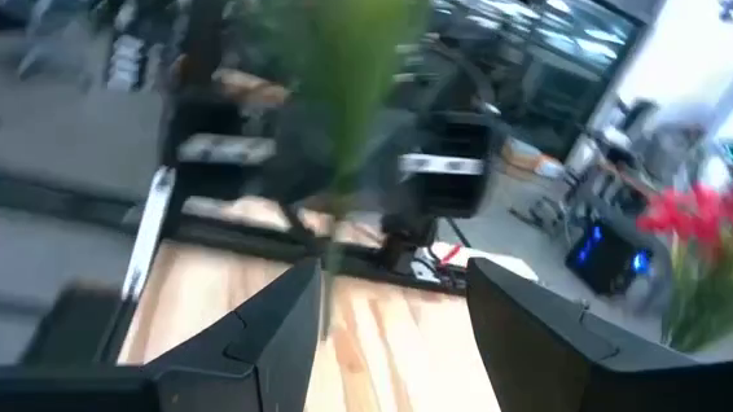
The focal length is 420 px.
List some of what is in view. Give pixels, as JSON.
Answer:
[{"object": "blurred green stalk", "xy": [347, 69]}]

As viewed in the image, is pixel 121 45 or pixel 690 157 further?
pixel 690 157

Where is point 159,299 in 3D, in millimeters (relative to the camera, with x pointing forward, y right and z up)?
(486, -241, -109)

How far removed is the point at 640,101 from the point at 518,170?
6.674 ft

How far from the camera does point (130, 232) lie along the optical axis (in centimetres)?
54.8

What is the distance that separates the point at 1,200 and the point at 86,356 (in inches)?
10.63

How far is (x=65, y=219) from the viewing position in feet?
1.738

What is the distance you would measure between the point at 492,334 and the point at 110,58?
1.714 meters

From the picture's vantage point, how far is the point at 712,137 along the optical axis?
3598mm

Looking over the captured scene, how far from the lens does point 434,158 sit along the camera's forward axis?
0.258m

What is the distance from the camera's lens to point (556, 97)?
5.611 metres

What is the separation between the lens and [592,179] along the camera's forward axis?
391.1 cm

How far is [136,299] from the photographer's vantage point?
1.547ft

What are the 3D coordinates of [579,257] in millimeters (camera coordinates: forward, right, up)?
(3384, 1722, -412)

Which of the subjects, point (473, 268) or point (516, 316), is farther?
point (473, 268)

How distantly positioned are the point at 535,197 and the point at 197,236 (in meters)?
5.011

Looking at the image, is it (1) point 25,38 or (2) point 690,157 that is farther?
(2) point 690,157

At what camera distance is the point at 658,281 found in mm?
3110
